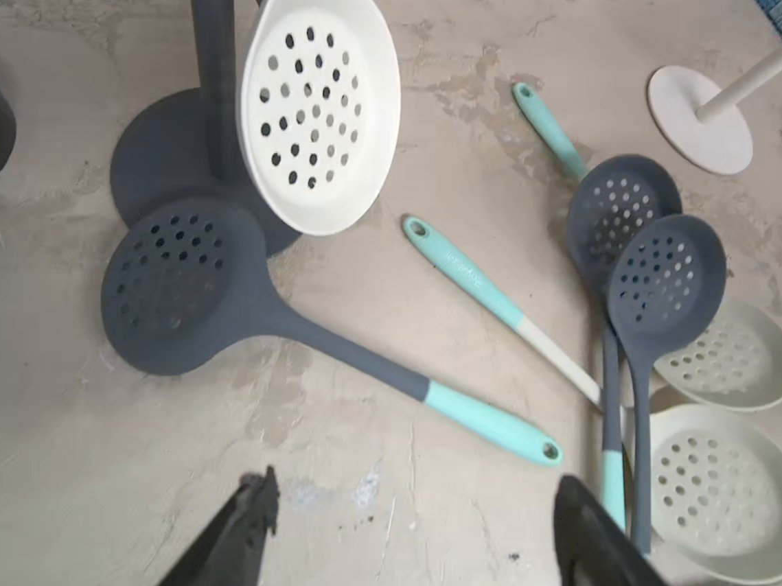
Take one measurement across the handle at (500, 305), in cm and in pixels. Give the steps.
True size: about 18.7 cm
Endpoints: (404, 218), (600, 396)
Size in pixels = sqrt((600 - 404)^2 + (396 - 218)^2) = 265 px
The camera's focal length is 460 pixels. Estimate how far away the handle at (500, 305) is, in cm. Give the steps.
Distance from the camera = focal length * true size / size in pixels = 460 * 18.7 / 265 = 32.5 cm
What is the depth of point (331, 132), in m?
0.22
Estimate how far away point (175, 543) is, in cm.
23.8
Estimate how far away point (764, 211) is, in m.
0.50
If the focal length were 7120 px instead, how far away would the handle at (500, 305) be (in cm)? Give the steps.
Distance from the camera = focal length * true size / size in pixels = 7120 * 18.7 / 265 = 502.4 cm
